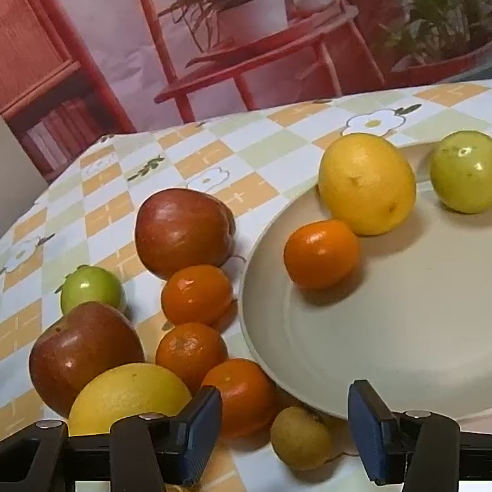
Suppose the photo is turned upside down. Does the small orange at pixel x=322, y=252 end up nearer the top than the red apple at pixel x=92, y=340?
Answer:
No
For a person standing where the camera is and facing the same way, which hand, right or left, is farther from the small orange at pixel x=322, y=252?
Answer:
Left
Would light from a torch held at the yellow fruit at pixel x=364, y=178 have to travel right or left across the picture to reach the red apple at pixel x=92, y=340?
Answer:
Left
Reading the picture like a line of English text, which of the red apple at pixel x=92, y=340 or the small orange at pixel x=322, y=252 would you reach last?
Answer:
The small orange
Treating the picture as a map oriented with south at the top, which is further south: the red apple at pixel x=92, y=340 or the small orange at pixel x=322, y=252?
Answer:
The small orange
